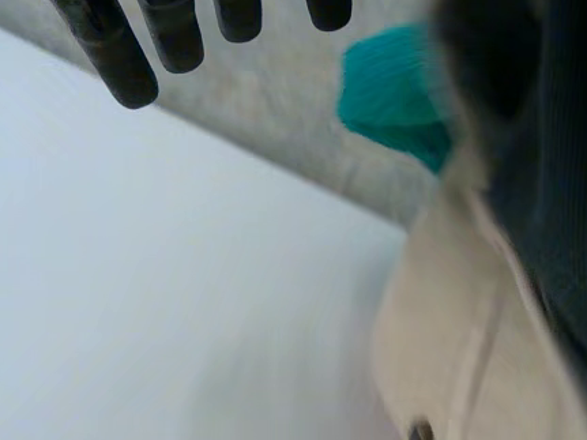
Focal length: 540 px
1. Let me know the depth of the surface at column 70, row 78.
I'd say 48.3 centimetres.
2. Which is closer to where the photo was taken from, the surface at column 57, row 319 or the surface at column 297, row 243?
I'd say the surface at column 57, row 319.
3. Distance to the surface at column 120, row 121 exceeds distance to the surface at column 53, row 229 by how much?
Roughly 6.5 centimetres.
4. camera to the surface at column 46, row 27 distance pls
The camera is 48.9 centimetres from the surface at column 46, row 27.
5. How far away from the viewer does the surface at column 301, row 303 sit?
The camera is 43.9 centimetres from the surface at column 301, row 303.
